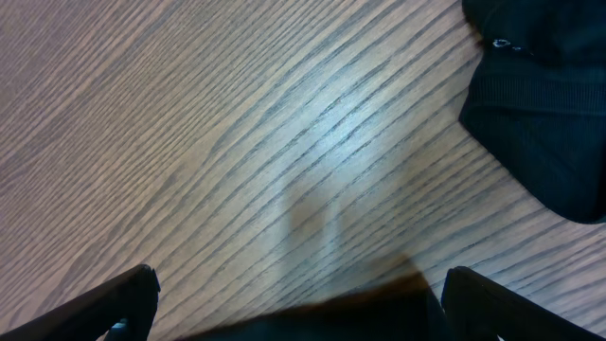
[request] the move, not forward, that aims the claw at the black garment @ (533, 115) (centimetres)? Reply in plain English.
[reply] Shift it 11.0 cm right and 3.4 cm up.
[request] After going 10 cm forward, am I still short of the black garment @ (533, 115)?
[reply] No
